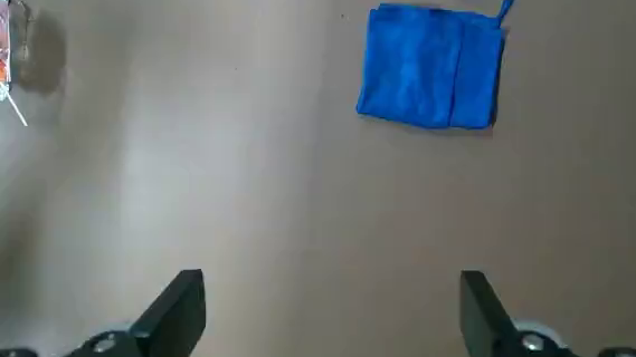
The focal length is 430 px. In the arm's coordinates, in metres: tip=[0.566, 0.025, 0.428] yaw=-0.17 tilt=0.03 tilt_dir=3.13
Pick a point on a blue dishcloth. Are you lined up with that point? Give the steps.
Blue dishcloth: at (430, 71)
Spot straight below the gripper: (363, 126)
Offset right in the image ≈ 0.088 m
Offset up in the image ≈ 0.071 m
Image right, in the arm's axes = (cos(yaw), sin(yaw)) = (cos(-0.17), sin(-0.17)) = (0.986, -0.169)
Image up, in the arm's axes = (-sin(yaw), cos(yaw)) = (0.169, 0.986)
Move = offset right × image right + offset up × image up = 0.088 × (0.986, -0.169) + 0.071 × (0.169, 0.986) = (0.099, 0.055) m
New position = tip + move = (0.566, 0.025) + (0.099, 0.055) = (0.665, 0.080) m
Length of the move = √(0.099² + 0.055²) = 0.113 m
Lined up (within 0.02 m)? 0.113 ≥ 0.02, so no
